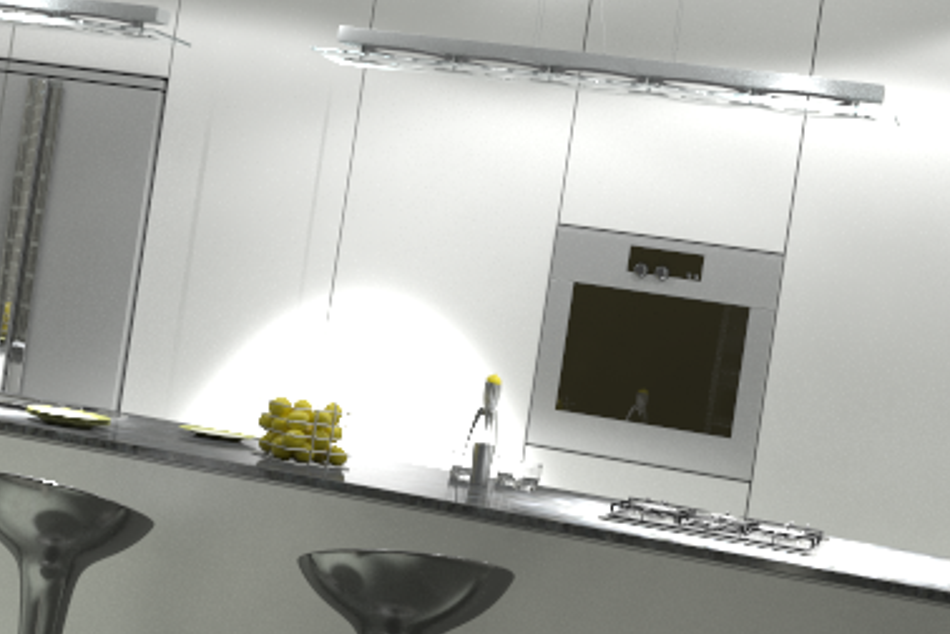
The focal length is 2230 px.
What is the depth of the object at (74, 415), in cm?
569.9
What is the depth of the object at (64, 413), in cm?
569.9
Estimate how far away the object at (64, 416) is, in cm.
569.9
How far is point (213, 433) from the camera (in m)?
5.98
